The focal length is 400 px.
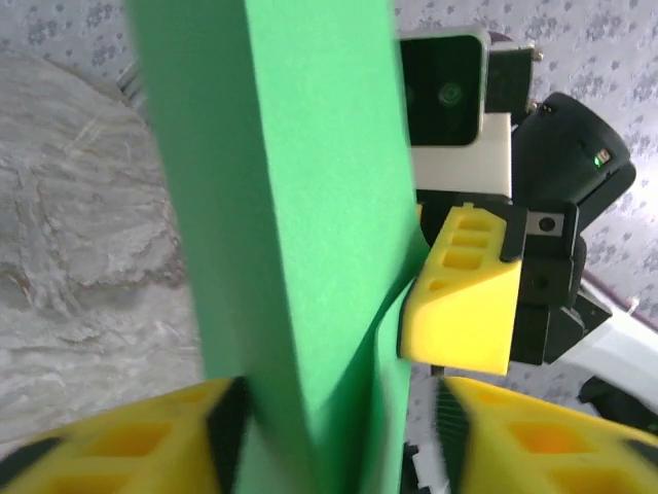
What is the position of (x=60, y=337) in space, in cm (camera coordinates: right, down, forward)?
(-25.3, 8.3, 36.9)

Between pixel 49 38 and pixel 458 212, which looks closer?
pixel 458 212

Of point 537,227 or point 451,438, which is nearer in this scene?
point 451,438

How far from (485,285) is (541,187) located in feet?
0.458

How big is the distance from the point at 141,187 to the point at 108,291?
224 millimetres

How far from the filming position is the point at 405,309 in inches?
4.06

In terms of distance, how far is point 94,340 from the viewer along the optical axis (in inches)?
15.53

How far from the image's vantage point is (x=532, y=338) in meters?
0.163

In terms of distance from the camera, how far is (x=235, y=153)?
72 millimetres

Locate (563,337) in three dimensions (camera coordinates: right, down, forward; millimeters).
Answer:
(149, 58, 258)

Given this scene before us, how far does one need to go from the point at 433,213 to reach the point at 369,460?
0.104m

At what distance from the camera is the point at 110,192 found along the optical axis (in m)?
0.549

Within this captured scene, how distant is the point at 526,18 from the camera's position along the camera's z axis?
61.8cm

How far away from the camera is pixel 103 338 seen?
0.403 metres

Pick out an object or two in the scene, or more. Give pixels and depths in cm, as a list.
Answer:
- folded paper (299,206): 7.3 cm

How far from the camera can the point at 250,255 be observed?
7.7cm

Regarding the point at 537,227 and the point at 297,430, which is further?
the point at 537,227

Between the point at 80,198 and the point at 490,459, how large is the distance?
0.559 metres
